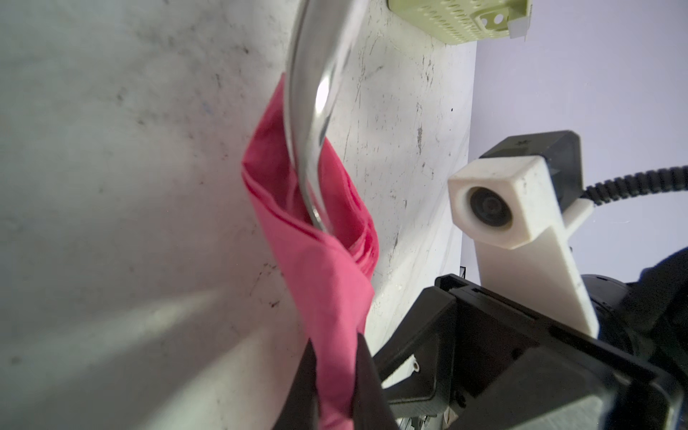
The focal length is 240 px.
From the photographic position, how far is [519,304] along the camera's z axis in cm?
13.0

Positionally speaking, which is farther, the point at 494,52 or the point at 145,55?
the point at 494,52

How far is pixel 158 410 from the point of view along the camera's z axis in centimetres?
7.9

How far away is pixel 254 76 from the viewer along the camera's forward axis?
0.304 feet

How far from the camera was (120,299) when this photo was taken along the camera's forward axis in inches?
2.65

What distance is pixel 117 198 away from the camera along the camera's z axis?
0.209 feet

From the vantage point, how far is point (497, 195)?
0.316 feet

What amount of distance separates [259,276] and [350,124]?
0.099 m

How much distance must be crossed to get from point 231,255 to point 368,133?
0.120 meters

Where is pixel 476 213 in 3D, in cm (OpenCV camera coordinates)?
(6.3, 0.1, 10.9)

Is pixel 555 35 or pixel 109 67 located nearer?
pixel 109 67

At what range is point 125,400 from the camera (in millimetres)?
71

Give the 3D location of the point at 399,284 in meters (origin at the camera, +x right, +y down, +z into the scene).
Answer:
(0.064, 0.071, 0.253)

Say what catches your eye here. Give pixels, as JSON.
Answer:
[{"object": "napkin", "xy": [327, 268]}]

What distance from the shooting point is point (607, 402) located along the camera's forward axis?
85 millimetres

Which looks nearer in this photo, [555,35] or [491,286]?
[491,286]

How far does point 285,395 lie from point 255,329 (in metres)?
0.048

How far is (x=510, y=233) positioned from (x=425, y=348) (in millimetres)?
84
